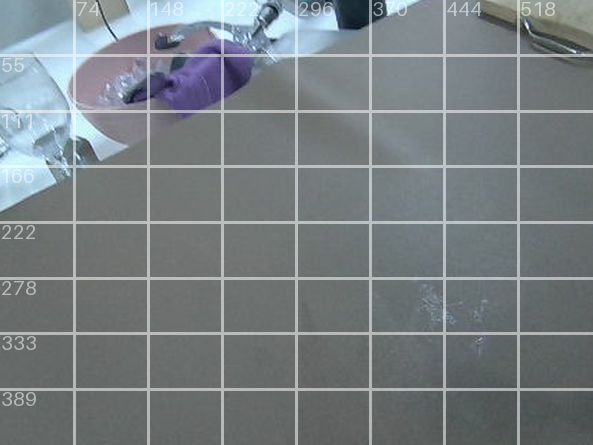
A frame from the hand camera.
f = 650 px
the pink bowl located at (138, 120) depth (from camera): 72.6 cm.
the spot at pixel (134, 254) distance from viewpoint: 52.0 cm.
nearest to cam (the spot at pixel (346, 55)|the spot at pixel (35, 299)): The spot at pixel (35, 299).
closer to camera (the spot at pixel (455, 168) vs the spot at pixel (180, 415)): The spot at pixel (180, 415).
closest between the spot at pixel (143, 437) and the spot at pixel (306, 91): The spot at pixel (143, 437).
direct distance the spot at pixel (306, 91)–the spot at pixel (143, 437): 36.9 cm.
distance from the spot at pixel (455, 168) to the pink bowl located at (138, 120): 37.9 cm.
